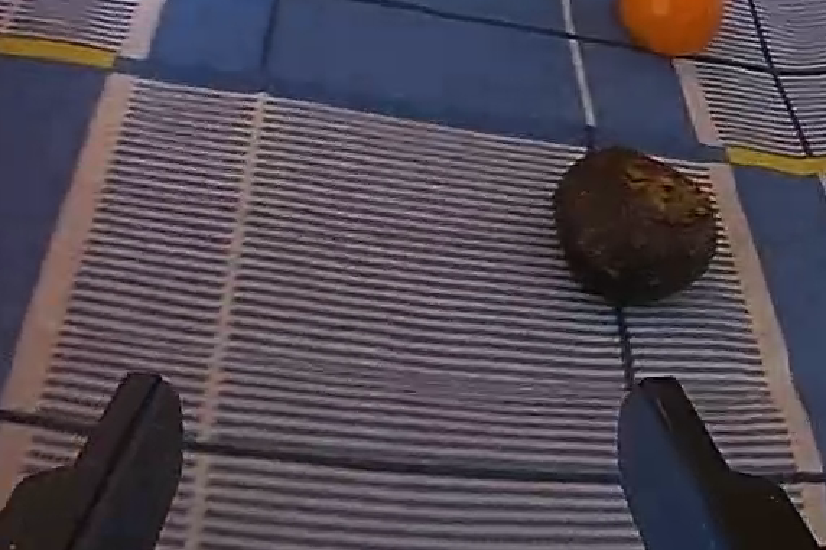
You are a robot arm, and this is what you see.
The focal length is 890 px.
Q: Would the robot find the dark round fruit at (637, 227) too wide for its fingers, which open to 3 centimetres?
A: Yes
Q: Move the dark round fruit at (637, 227), not the camera: which way, horizontally, gets it centred in the image?
A: Left
